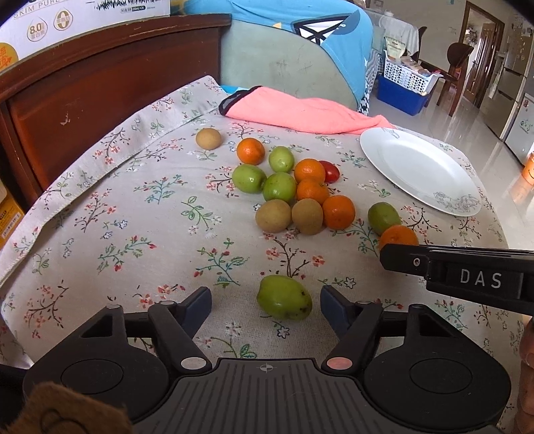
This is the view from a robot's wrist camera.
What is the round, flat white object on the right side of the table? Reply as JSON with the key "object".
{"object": "plate"}
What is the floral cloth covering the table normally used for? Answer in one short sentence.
It is normally used to protect and decorate a table.
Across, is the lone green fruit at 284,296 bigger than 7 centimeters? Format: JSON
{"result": false}
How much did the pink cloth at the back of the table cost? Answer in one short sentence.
I can't tell its price from the photo.
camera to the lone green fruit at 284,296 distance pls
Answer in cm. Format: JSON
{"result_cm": 14.8}
